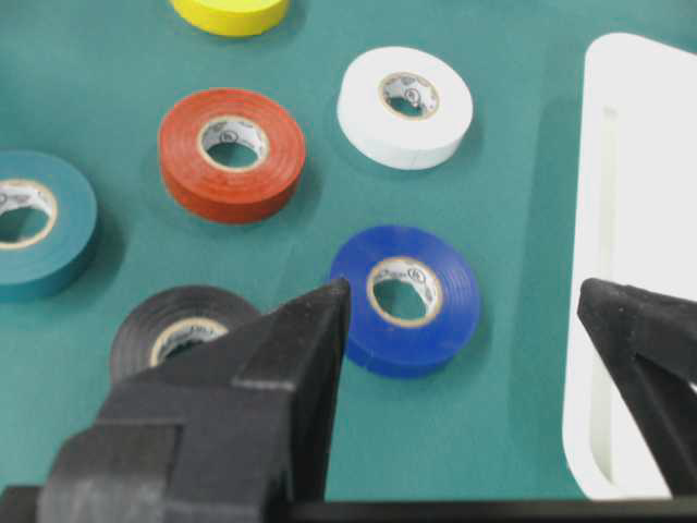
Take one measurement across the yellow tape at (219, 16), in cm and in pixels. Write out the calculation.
True size ≈ 6.0 cm
Edge pixels: (183, 18), (282, 18)
Size in the image = 282 - 183 = 99 px
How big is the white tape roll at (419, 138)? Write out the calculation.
True size ≈ 7.4 cm
Edge pixels: (345, 78), (461, 137)
Size in the image = √((461 - 345)² + (137 - 78)²) = 130 px
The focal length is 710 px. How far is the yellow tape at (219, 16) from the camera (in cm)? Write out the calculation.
Depth = focal length · true size / size in the image = 710 · 6.0 / 99 = 43.0 cm
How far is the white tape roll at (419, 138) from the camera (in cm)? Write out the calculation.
Depth = focal length · true size / size in the image = 710 · 7.4 / 130 = 40.4 cm
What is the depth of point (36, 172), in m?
0.335
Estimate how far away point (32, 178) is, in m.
0.334
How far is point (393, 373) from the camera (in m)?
0.330
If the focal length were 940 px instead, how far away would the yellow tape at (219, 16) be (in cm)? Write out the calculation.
Depth = focal length · true size / size in the image = 940 · 6.0 / 99 = 57.0 cm
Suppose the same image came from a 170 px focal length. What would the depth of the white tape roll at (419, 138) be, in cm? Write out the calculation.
Depth = focal length · true size / size in the image = 170 · 7.4 / 130 = 9.7 cm
